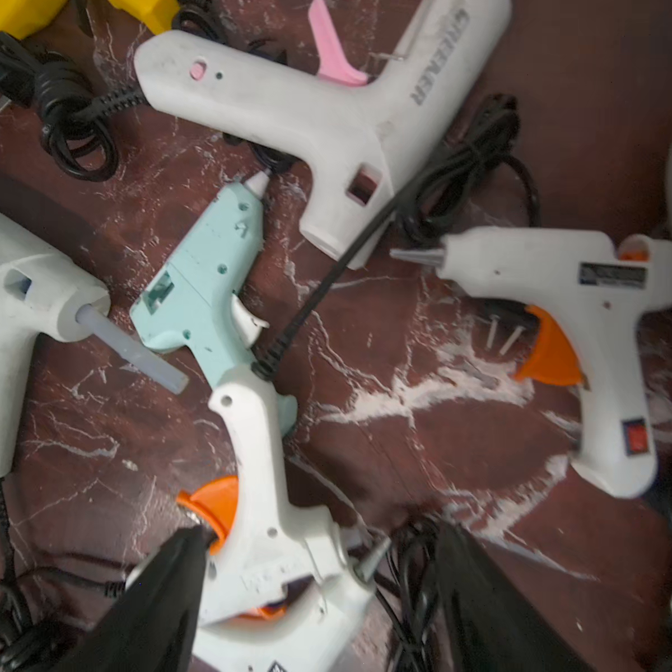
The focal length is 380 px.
1. If the robot finishes with the pale glue gun at x=590, y=290 and moves on to the large white glue gun at x=33, y=295, is its sideways motion in the image to the right or left?
A. right
B. left
B
2. Suppose an object were set at the exact midpoint of the large white glue gun at x=33, y=295 and the pale glue gun at x=590, y=290. Would it show up right of the large white glue gun at x=33, y=295 in the image?
A. no
B. yes
B
